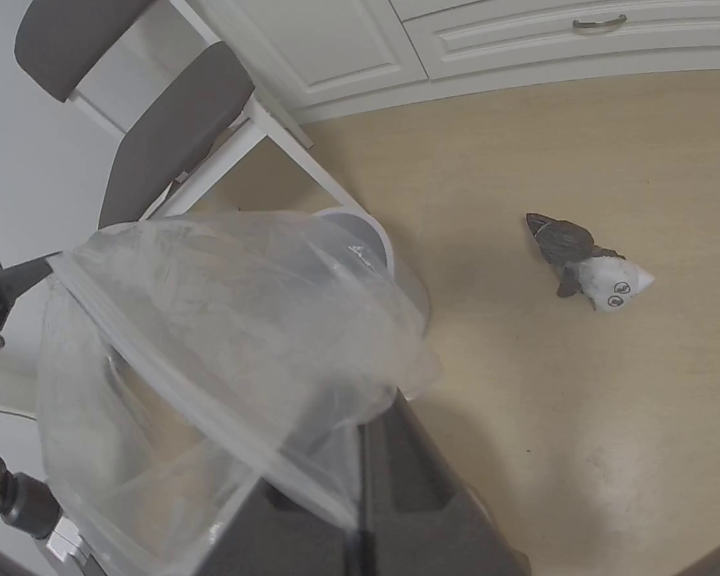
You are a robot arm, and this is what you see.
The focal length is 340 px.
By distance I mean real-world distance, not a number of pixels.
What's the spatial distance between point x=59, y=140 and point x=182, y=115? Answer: 738 millimeters.
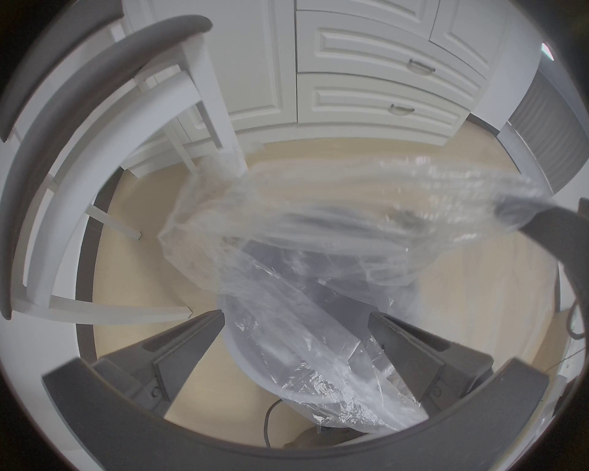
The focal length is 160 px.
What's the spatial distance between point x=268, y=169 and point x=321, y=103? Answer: 289 millimeters.
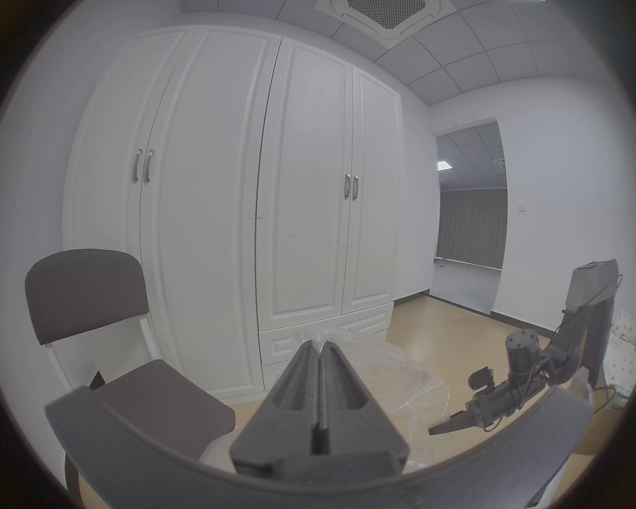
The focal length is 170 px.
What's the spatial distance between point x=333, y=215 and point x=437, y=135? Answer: 2651 millimeters.
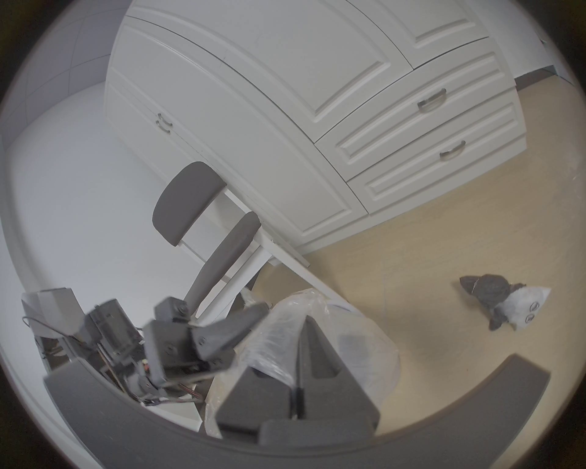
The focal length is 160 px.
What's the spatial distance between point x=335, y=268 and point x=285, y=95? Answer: 700 millimeters.
